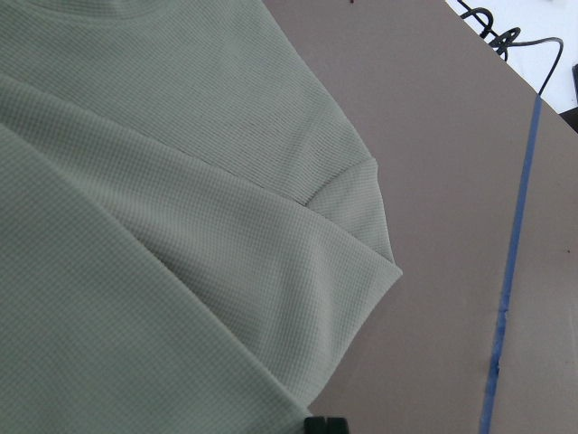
**Of the point at (238, 224) and the point at (395, 74), which is a longer way from the camera?**
point at (395, 74)

**Is the point at (219, 167) further back in the scene than the point at (433, 289)? True or false?**
false

**Depth estimate for the point at (426, 392), please. (in millimetres)**
270

**Which has the larger depth value, the point at (144, 326) or the point at (459, 323)?**
point at (459, 323)

**Estimate the real-world distance between the point at (219, 167) and the point at (433, 289). (in millimetres)**
170

**Estimate the distance that separates the point at (238, 224) and the point at (459, 323). (in millimetres)**
180

**What's the distance between the point at (395, 74) and the point at (426, 392) (millimetres)?**
225

